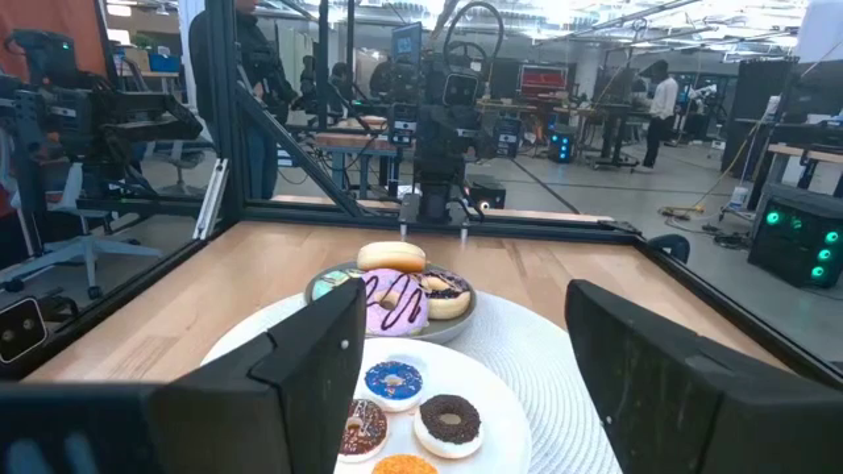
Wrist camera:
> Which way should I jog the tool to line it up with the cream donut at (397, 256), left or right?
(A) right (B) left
B
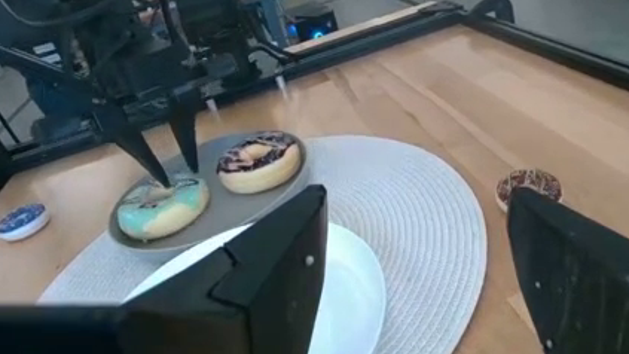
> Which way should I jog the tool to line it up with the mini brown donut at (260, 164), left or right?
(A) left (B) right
A
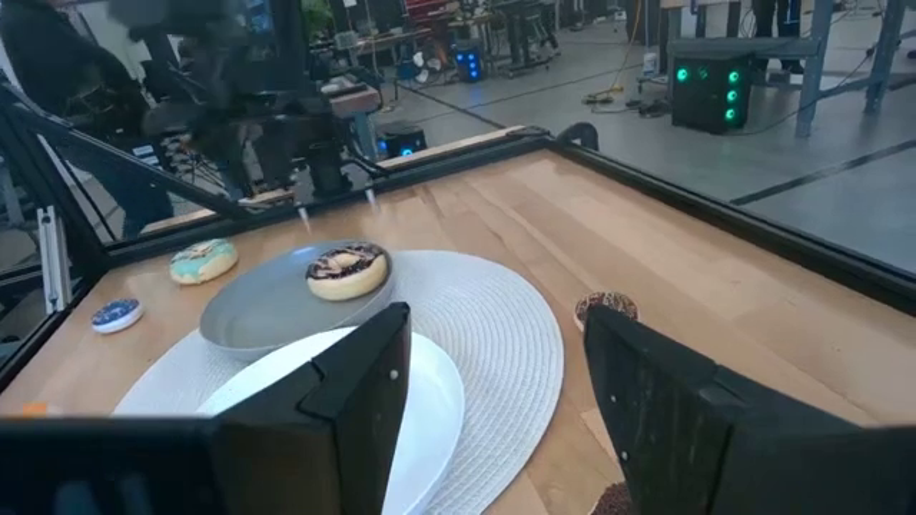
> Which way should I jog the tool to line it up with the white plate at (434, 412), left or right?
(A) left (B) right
A
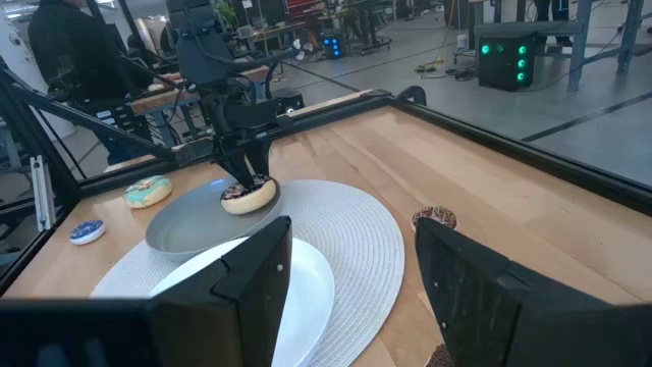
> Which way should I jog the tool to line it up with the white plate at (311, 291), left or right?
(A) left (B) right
A
